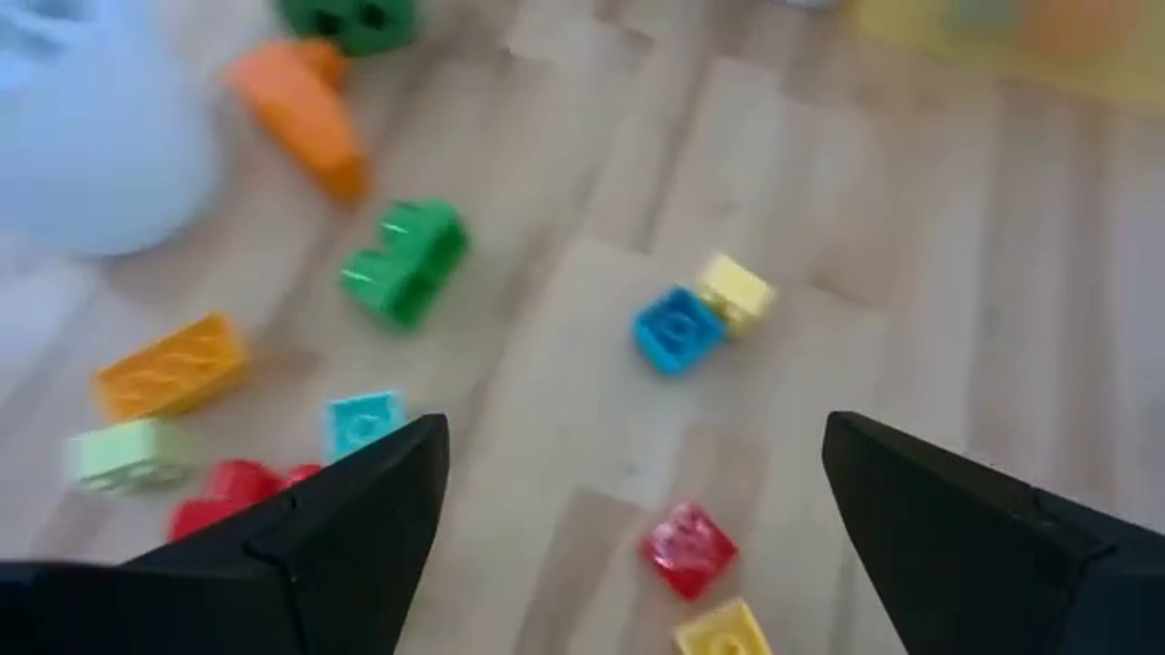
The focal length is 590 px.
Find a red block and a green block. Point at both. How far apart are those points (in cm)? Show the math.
Red block: at (687, 544), depth ≈ 25.6 cm
Green block: at (405, 262), depth ≈ 28.4 cm
Gap in the image plane ≈ 18.2 cm
Depth gap = 28.4 - 25.6 = 2.8 cm
Straight-line distance = √(gap in the image plane² + depth gap²) = √(18.2² + 2.8²) = 18.4 cm
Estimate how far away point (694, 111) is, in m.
0.359
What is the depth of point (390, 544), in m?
0.083
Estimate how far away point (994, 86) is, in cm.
37.3
